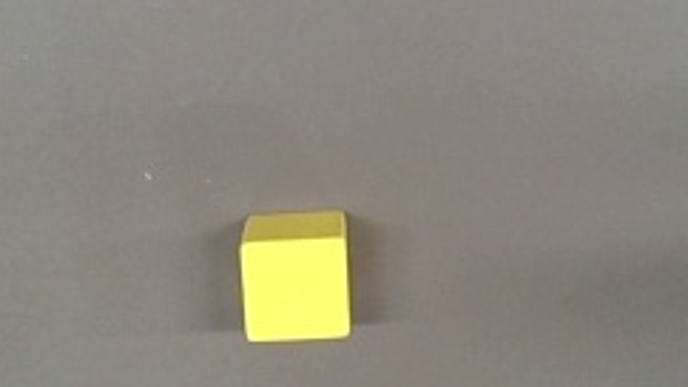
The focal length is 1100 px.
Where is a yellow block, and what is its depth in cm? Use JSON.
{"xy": [291, 254], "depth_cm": 50.2}
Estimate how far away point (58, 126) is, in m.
0.551
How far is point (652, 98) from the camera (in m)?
0.539
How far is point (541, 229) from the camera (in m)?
0.554
